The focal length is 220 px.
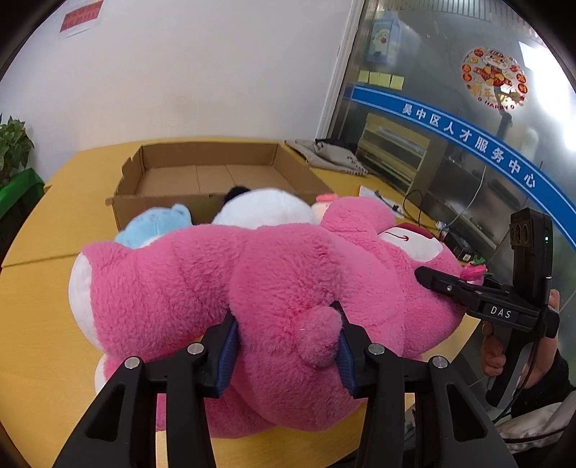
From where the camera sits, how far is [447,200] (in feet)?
2.382

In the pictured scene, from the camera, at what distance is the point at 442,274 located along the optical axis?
0.525 ft

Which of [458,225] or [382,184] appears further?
[382,184]

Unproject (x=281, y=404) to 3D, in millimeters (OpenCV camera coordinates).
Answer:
(-2, 79, 92)

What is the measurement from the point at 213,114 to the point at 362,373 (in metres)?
1.152

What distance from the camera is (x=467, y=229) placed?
65.4 centimetres

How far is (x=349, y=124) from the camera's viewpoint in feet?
3.751

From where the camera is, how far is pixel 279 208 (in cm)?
30.1

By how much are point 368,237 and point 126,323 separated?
7.86 inches

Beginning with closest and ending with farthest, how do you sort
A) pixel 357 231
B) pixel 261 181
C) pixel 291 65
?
pixel 357 231
pixel 261 181
pixel 291 65

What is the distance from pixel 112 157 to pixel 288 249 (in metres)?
0.938

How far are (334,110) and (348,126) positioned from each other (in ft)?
0.420

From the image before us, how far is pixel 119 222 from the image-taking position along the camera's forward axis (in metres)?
0.321

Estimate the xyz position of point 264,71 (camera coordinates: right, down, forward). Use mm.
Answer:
(-97, -870, 835)

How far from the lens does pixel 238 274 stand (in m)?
0.114

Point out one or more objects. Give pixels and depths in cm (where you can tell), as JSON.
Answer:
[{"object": "light blue plush", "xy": [158, 223], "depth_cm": 26.6}, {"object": "black ear", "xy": [236, 193]}, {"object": "shallow cardboard box", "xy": [216, 173], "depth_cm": 61.5}, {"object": "yellow table", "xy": [39, 324]}, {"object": "folded grey cloth", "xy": [331, 155], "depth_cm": 91.7}]

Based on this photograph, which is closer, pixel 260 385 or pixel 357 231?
pixel 260 385

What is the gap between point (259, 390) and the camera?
0.094 m
